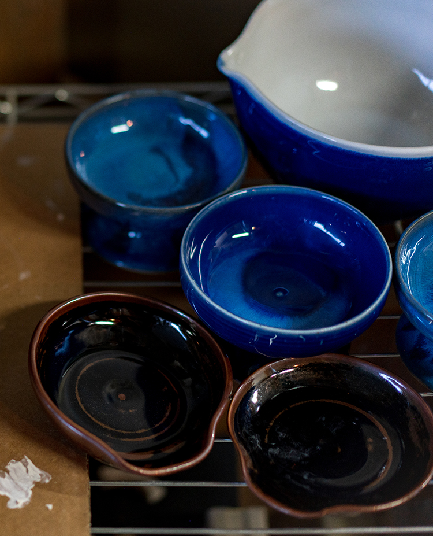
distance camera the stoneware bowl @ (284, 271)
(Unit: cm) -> Depth: 61.1 cm.
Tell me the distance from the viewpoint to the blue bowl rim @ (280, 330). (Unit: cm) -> It's 52.0 cm away.
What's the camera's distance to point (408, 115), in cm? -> The camera is 68.3 cm from point (408, 115).
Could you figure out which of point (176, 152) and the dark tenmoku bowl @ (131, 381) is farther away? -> I think point (176, 152).
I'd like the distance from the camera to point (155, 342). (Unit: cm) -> I'd estimate 58.0 cm.
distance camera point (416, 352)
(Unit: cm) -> 58.9 cm, roughly.
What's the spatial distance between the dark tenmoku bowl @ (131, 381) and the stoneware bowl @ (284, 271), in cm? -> About 12.7 cm, straight-line.
